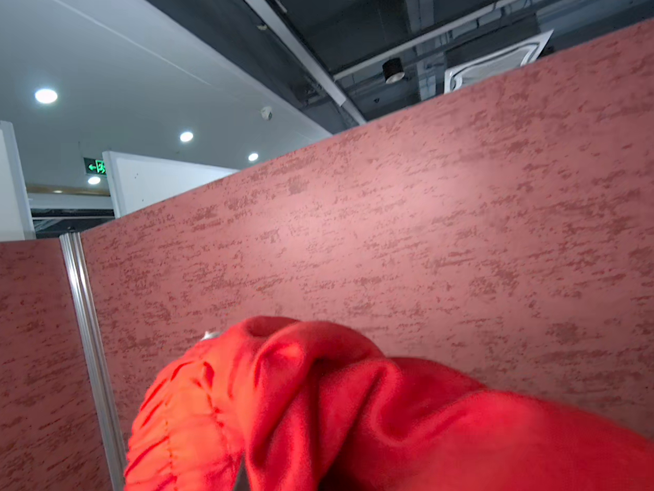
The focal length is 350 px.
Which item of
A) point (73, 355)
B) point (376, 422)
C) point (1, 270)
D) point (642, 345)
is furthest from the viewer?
point (73, 355)

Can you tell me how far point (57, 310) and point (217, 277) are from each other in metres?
0.46

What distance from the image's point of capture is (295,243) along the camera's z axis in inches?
26.31

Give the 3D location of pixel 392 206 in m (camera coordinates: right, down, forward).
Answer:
(0.103, -0.061, 0.616)

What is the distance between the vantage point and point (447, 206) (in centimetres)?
59.6

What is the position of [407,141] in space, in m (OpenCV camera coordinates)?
(0.125, -0.157, 0.601)

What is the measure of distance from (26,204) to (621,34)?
1188 millimetres

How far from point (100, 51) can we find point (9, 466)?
6.940ft

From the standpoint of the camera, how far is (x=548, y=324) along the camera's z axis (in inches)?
22.77

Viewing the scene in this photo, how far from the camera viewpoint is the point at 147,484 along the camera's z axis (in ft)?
0.32

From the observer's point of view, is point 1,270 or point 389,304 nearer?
point 389,304

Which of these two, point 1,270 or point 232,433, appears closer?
point 232,433

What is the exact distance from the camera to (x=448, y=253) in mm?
601

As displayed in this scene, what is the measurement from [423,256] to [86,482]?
3.069 feet

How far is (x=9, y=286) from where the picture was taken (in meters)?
0.70

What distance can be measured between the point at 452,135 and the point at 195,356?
566 millimetres

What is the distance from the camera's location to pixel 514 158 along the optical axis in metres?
0.57

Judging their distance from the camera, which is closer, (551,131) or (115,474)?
(551,131)

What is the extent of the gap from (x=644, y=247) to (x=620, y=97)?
0.627 feet

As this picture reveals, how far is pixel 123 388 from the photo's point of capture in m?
0.85

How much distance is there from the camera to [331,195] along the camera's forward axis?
2.104 feet

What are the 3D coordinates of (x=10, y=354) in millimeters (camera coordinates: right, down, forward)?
(-704, 229, 679)

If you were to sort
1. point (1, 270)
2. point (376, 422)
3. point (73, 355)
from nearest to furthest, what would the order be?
1. point (376, 422)
2. point (1, 270)
3. point (73, 355)
